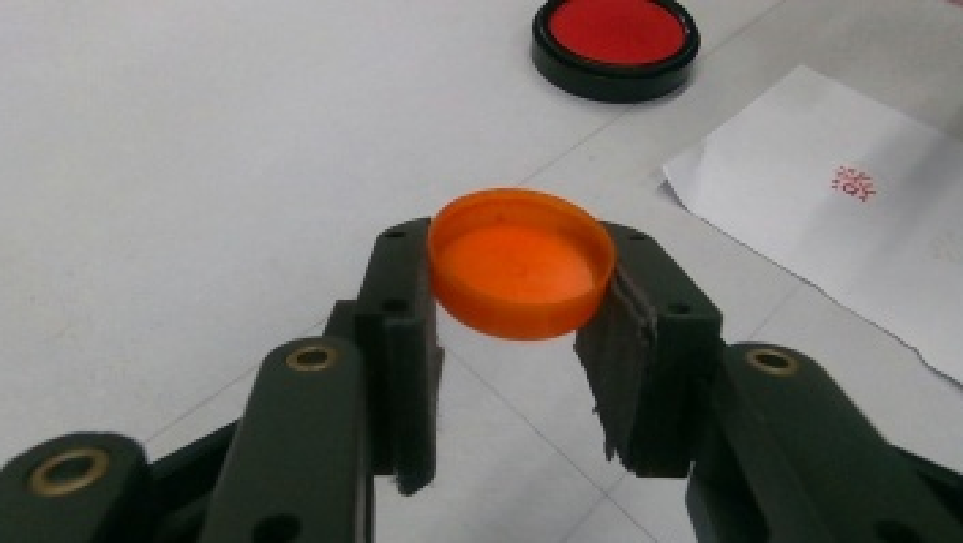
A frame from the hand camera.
gripper aperture needed for the shallow round orange plastic cap? about 2.4 centimetres
Compare the depth of the shallow round orange plastic cap and the paper sheet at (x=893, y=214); which is closer to the camera? the shallow round orange plastic cap
How much distance lies between the paper sheet at (x=893, y=214) and the shallow round orange plastic cap at (x=519, y=246), point to point? about 18.8 centimetres
